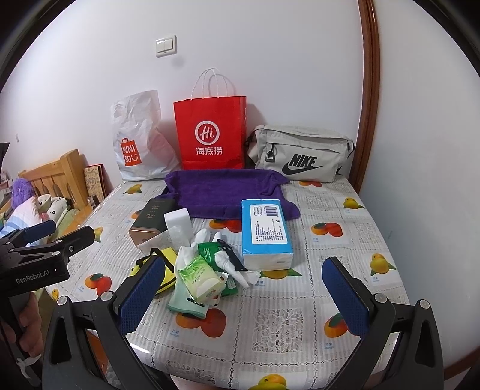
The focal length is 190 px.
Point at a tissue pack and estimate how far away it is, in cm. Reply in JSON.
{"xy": [267, 249], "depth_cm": 30.8}
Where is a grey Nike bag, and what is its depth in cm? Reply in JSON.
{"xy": [302, 153], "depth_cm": 56.8}
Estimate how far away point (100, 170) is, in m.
0.78
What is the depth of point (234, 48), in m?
0.49
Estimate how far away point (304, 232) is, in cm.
41.5
